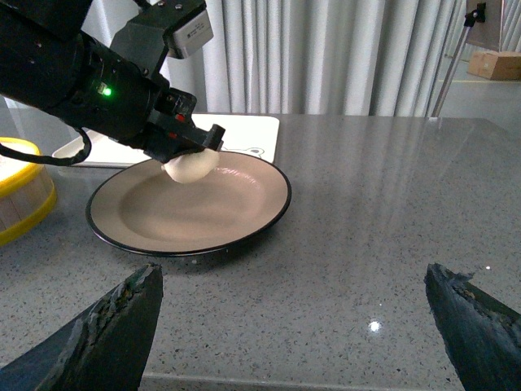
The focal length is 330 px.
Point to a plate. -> (245, 212)
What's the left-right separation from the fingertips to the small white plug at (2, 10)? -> This photo doesn't show any small white plug.
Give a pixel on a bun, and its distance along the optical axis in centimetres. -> (190, 166), 30.6 cm
